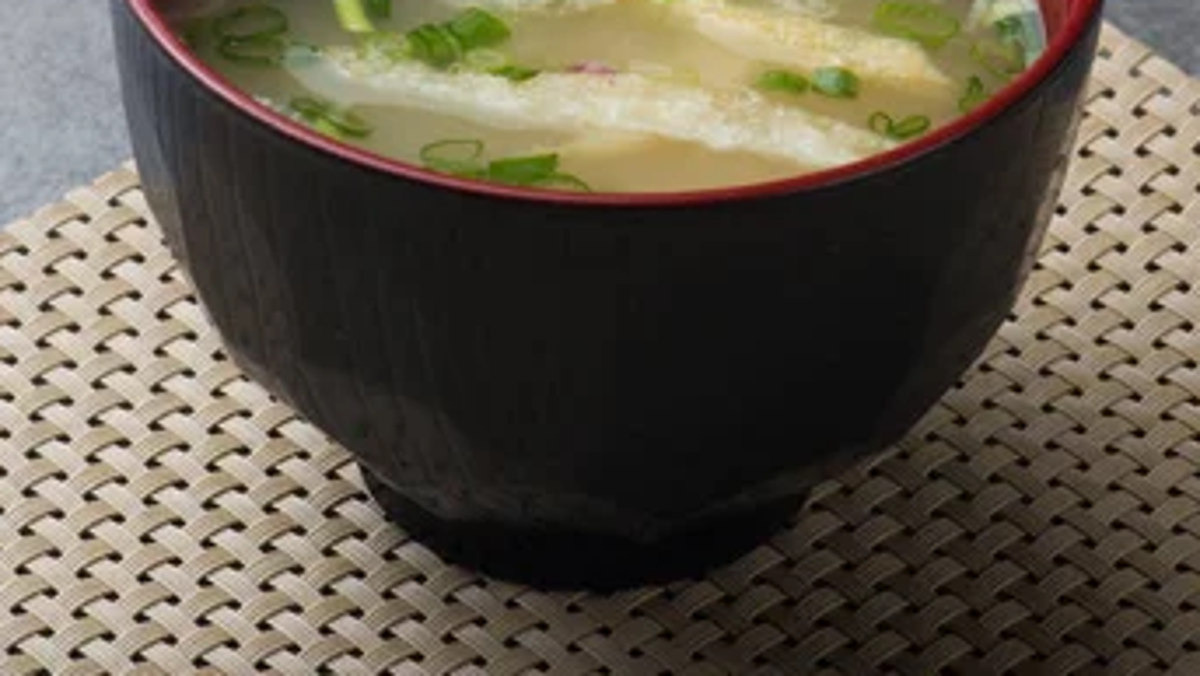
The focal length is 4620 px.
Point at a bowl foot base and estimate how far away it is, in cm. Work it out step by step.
Location: (586, 548)
Edges: (386, 516), (785, 527)
Apparent size = √((785 − 386)² + (527 − 516)²) = 399 px
Physical size ≈ 4.6 cm
Distance = focal length × physical size / apparent size = 4620 × 4.6 / 399 = 53.3 cm
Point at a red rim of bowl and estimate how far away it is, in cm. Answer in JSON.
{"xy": [676, 197], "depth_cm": 47.4}
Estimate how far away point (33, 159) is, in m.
0.670
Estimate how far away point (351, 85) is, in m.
0.521
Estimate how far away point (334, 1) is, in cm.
53.4
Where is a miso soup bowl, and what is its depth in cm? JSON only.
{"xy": [596, 295], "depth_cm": 48.2}
